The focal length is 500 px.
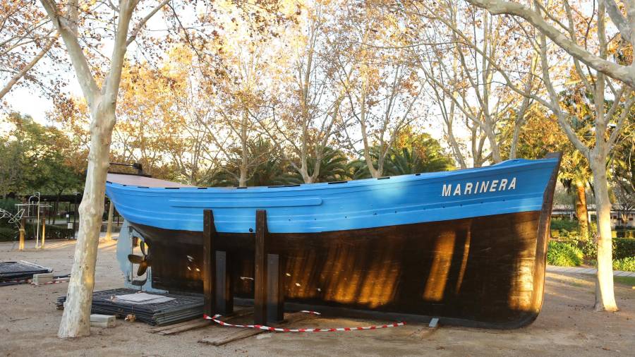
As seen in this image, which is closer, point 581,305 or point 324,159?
point 581,305

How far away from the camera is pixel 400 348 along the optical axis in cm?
612

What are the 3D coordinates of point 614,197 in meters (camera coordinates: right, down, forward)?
(16.14, 1.02, 27.36)

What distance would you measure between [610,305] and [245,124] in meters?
14.7

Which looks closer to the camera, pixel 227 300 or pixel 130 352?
pixel 130 352

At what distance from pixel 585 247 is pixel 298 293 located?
15018 millimetres

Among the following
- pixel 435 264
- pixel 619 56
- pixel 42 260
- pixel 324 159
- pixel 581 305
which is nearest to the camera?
pixel 435 264

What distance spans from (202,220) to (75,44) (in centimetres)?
322

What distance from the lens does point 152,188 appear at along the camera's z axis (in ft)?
29.3

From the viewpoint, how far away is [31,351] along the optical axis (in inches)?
231

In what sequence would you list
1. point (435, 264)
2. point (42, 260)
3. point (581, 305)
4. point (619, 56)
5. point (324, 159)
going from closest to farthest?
point (435, 264) → point (581, 305) → point (619, 56) → point (42, 260) → point (324, 159)

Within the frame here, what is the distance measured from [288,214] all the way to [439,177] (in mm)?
2267

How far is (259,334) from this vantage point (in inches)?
275

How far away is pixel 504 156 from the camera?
26.4 meters

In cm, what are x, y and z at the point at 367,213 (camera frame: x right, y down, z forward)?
(72, 50, 715)

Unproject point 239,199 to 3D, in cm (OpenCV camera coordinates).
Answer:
(-120, 32, 775)

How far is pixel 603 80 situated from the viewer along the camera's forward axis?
8.81m

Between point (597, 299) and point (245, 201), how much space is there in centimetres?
642

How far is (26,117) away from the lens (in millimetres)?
35625

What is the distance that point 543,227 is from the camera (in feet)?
22.0

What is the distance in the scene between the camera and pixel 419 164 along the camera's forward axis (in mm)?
29672

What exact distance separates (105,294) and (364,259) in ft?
14.9

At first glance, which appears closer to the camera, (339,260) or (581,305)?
(339,260)
